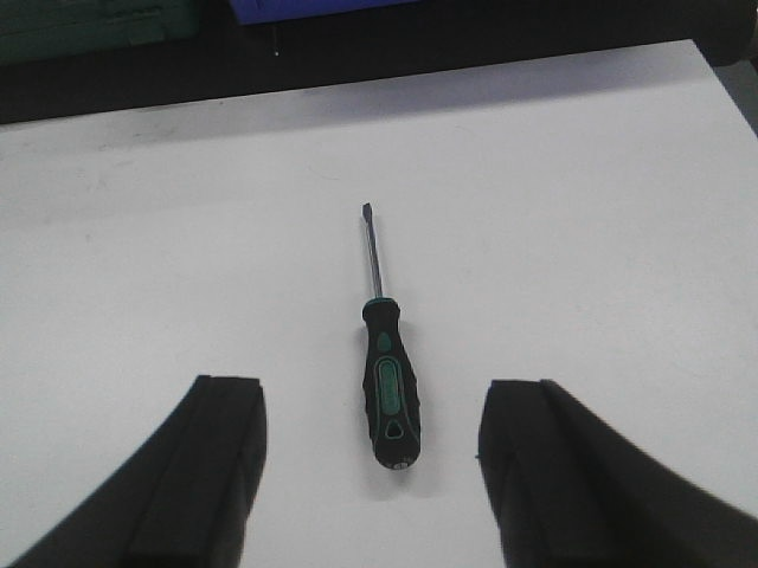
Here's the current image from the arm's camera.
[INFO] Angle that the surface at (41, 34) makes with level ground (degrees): 89
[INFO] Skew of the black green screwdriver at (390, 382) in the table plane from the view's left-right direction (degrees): 86
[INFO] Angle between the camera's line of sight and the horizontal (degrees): 53
